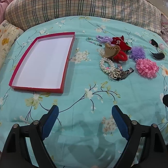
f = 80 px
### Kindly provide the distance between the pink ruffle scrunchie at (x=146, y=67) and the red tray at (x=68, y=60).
10.2 inches

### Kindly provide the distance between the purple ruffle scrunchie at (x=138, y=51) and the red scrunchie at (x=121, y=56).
3.3 inches

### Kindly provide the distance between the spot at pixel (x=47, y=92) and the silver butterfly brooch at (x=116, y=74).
8.1 inches

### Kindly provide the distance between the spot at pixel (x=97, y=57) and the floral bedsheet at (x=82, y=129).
9.1 inches

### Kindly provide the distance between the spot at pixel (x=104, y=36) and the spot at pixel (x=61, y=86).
13.1 inches

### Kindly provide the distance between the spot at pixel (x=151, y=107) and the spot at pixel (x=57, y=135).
9.8 inches

